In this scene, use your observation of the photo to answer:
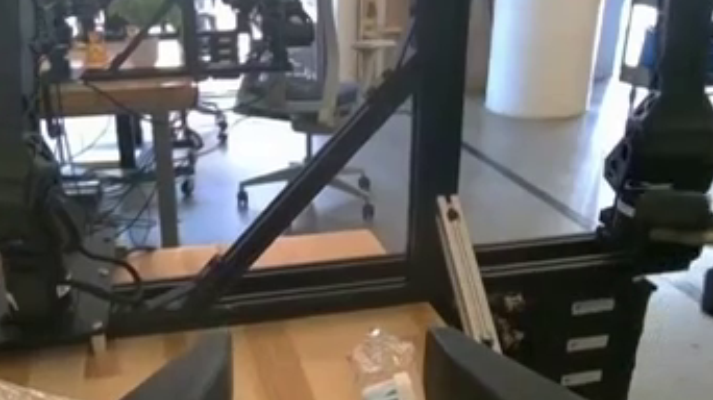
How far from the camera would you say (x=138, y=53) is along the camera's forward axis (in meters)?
1.959

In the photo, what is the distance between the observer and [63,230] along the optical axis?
553 millimetres

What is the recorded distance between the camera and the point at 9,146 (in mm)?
511

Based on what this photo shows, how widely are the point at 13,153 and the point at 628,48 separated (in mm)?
4396

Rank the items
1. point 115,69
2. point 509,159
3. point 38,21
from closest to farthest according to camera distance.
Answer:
point 38,21
point 115,69
point 509,159

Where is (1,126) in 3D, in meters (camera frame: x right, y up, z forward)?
(-0.285, 0.060, 0.512)

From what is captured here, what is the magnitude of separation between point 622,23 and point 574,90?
1.789 ft

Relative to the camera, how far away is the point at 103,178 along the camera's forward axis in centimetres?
282.4

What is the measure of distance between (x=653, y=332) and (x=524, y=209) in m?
0.932

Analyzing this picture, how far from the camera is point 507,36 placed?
4.212 metres

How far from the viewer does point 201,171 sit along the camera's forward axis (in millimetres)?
3416

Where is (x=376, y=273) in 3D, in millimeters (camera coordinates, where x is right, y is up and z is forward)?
(17, -73, 666)

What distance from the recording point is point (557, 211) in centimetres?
305.4

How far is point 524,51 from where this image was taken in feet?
13.703

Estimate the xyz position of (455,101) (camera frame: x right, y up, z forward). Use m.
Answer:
(0.082, 0.083, 0.591)

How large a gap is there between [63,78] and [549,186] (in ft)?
7.726

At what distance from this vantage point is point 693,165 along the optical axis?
668mm

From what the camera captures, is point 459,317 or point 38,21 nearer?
point 38,21

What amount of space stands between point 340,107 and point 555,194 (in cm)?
109.7

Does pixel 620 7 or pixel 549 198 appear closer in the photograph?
pixel 549 198

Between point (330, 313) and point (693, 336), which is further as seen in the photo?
point (693, 336)

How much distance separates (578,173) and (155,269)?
10.304 ft

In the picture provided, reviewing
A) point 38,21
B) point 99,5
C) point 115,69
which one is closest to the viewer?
point 38,21
